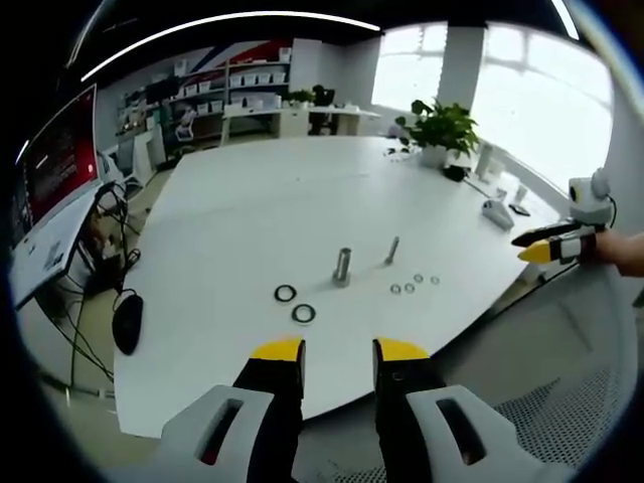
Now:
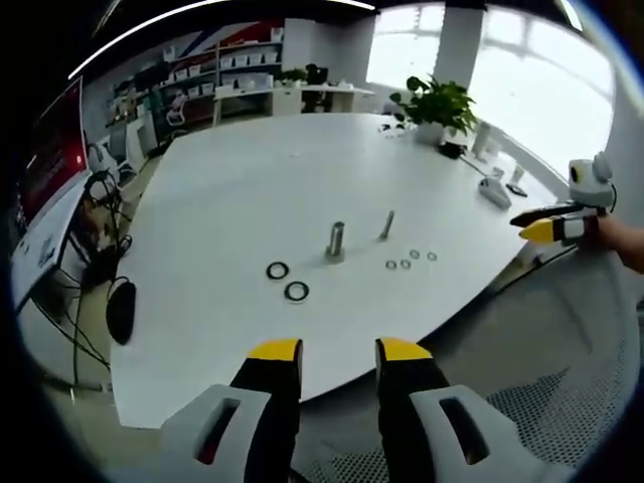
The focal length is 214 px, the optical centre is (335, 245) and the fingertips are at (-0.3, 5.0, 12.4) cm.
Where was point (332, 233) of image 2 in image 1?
[339, 259]
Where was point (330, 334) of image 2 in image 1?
[335, 355]
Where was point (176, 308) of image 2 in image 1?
[183, 323]
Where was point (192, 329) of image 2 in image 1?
[198, 344]
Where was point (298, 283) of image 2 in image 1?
[305, 306]
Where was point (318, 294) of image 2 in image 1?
[324, 317]
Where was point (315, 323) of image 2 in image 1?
[321, 344]
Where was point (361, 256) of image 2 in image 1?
[367, 280]
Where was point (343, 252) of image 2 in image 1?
[349, 276]
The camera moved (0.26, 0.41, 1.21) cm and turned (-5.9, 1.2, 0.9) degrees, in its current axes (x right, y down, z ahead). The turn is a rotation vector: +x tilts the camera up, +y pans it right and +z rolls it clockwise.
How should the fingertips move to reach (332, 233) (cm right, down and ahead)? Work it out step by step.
In image 1: (339, 259)
Lens distortion: small
Without the rotation = (339, 259) rotated by (5.9, -1.2, -0.9) degrees = (335, 237)
Parallax in y = 237 - 233 = 4 px, too small to triangulate
Estimated depth ≈ 30.9 cm
Right of the camera = (x - centre x) · depth / focal length = (332 - 335) · 30.9 / 214 = -0.4 cm
Down from the camera = (y - centre y) · depth / focal length = (233 - 245) · 30.9 / 214 = -1.7 cm
From the fingertips = (right, down, depth) - fingertips = (-0.4, -1.7, 30.9) - (-0.3, 5.0, 12.4) = (-0.1, -6.7, 18.5) cm
Would the fingertips close on that exact spot? no
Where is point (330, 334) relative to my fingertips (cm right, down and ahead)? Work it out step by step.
In image 1: (335, 355)
Lens distortion: small
Without the rotation = (335, 355) rotated by (5.9, -1.2, -0.9) degrees = (332, 328)
Parallax in y = 328 - 334 = -6 px, too small to triangulate
Estimated depth ≈ 25.9 cm
Right of the camera ≈ -0.7 cm
Down from the camera ≈ 11.4 cm
From the fingertips = (right, down, depth) - fingertips = (-0.7, 11.4, 25.9) - (-0.3, 5.0, 12.4) = (-0.4, 6.4, 13.5) cm
Would the fingertips close on that exact spot? no
